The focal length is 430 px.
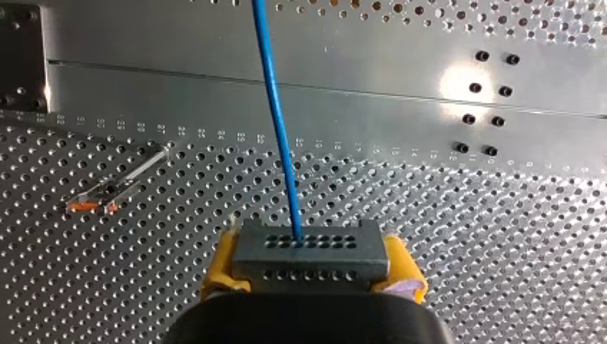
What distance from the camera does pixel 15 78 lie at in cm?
41.5

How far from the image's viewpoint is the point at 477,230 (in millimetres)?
472

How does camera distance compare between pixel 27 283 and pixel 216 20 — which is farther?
pixel 27 283

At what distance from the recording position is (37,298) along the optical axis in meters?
0.491

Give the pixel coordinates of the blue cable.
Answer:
[277, 122]

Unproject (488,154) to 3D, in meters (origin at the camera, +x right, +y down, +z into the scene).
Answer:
(0.188, -0.031, 0.444)

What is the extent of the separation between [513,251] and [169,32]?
0.425 meters

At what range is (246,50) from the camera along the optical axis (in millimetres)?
414

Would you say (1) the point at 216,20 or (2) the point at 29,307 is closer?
(1) the point at 216,20

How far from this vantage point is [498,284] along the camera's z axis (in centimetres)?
49.2

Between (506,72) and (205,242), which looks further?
(205,242)

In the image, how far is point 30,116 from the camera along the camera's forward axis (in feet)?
1.411

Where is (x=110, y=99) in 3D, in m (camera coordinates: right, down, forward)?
(-0.191, -0.083, 0.426)

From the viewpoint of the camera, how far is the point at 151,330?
19.91 inches

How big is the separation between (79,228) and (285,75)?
275 millimetres

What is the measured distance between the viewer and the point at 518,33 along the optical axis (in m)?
0.411

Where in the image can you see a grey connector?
(308,248)

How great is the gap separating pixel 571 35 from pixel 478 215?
196mm

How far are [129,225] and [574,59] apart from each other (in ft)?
1.581
